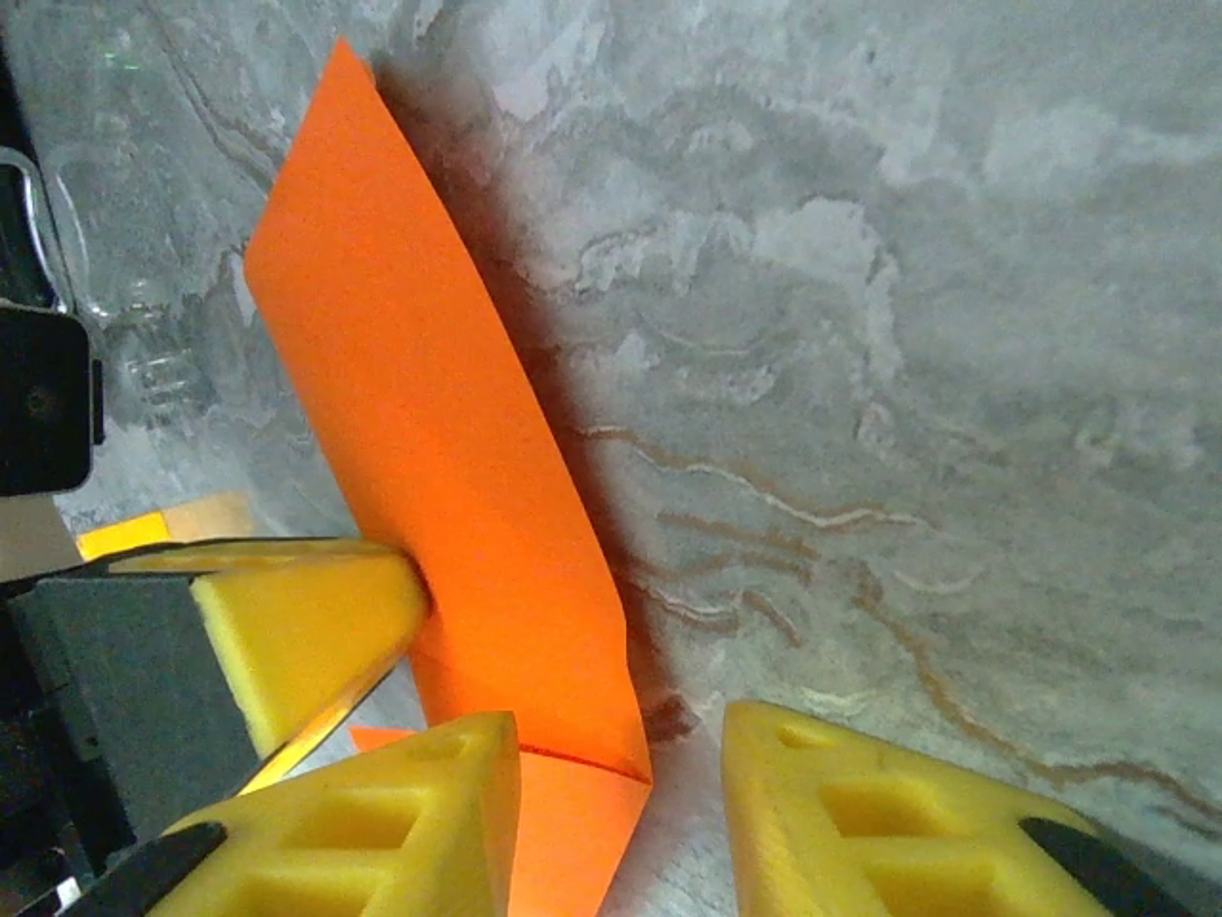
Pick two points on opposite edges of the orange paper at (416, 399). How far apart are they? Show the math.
Physical size ≈ 13.7 cm
Opposite edges: (303, 124), (612, 871)
Size in pixels = √((612 − 303)² + (871 − 124)²) = 808 px
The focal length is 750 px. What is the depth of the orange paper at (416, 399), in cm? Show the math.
Distance from the camera = focal length × physical size / size in pixels = 750 × 13.7 / 808 = 12.7 cm
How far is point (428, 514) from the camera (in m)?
0.138
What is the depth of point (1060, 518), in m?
0.058
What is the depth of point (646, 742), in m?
0.109
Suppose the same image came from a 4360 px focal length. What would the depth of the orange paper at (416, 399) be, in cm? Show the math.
Distance from the camera = focal length × physical size / size in pixels = 4360 × 13.7 / 808 = 73.9 cm
